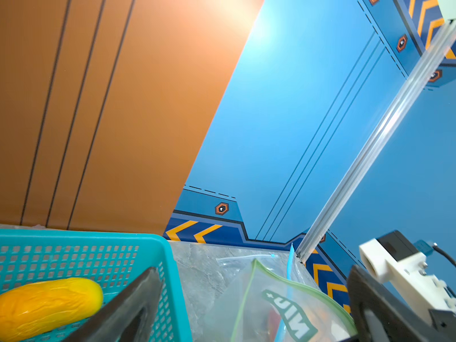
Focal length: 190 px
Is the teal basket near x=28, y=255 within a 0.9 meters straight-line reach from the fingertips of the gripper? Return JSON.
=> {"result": true}
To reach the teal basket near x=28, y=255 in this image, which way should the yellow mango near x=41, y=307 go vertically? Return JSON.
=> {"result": "up"}
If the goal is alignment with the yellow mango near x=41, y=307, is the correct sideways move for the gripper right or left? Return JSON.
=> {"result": "left"}
